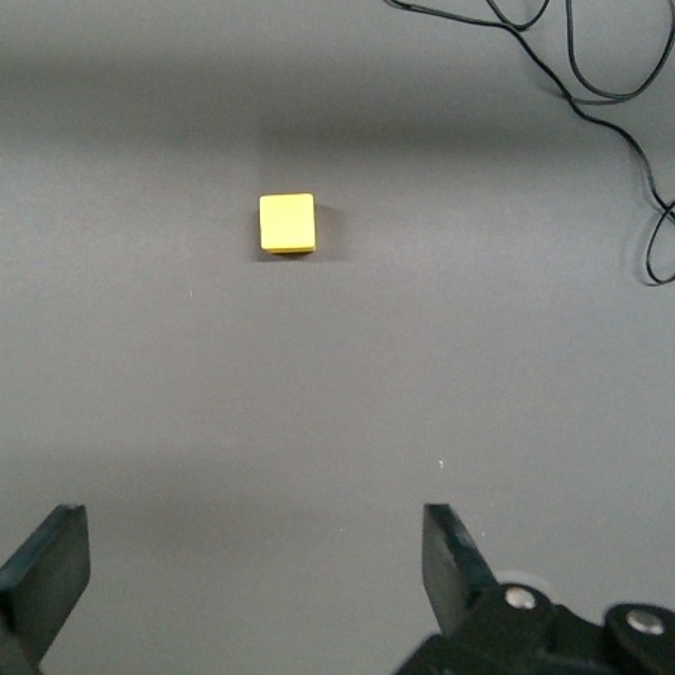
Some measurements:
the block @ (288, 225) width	5.3 centimeters
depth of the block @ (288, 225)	53.7 centimeters
